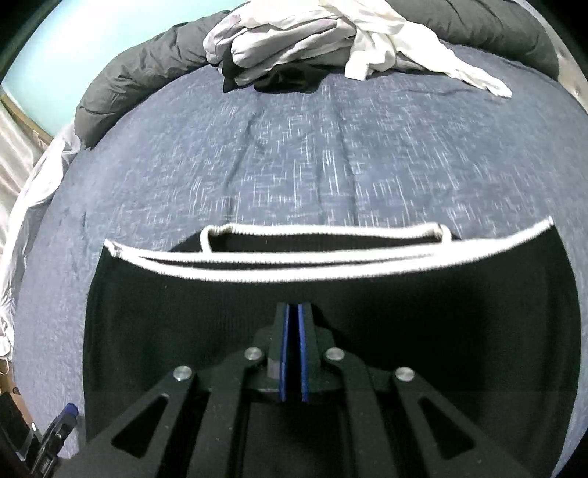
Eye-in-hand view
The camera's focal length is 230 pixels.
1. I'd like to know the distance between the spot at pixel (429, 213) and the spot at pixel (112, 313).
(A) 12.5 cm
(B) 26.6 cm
B
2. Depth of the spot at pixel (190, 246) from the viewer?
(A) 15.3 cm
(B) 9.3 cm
A
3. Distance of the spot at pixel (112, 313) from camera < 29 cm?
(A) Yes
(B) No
A
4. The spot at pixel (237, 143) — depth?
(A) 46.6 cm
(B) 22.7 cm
B
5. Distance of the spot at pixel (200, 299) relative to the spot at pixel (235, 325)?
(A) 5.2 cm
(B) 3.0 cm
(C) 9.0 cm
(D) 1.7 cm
B
